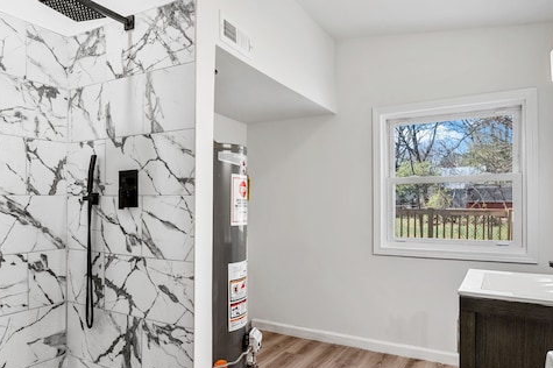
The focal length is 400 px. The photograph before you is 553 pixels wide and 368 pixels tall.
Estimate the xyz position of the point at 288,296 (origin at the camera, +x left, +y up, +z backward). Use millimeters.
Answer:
(-109, -1127, -3944)

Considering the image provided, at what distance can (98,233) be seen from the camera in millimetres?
2207

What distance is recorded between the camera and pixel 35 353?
2.11 meters

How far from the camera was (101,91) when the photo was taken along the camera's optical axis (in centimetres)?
224

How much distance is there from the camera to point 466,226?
137 inches

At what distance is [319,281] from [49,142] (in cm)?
263

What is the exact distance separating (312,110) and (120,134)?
194 centimetres

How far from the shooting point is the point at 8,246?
201 cm

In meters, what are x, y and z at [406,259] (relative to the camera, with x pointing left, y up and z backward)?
(-1.11, -0.65, -3.51)

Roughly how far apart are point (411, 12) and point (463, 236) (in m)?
1.85

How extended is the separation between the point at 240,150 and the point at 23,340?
5.44 feet

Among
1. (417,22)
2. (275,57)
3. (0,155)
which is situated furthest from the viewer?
(417,22)

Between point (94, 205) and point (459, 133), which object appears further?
point (459, 133)

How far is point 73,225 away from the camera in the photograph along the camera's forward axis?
2307 millimetres

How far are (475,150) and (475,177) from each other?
23 centimetres

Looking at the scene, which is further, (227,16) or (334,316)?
(334,316)

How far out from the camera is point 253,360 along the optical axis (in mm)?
2517

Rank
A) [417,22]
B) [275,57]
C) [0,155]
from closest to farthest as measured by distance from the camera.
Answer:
[0,155] < [275,57] < [417,22]

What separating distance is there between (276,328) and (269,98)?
2.28 meters

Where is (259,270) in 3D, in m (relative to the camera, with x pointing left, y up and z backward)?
(0.19, -0.91, -4.12)

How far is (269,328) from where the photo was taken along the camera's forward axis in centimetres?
400

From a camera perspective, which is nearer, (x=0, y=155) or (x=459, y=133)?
(x=0, y=155)

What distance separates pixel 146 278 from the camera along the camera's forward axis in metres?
2.02
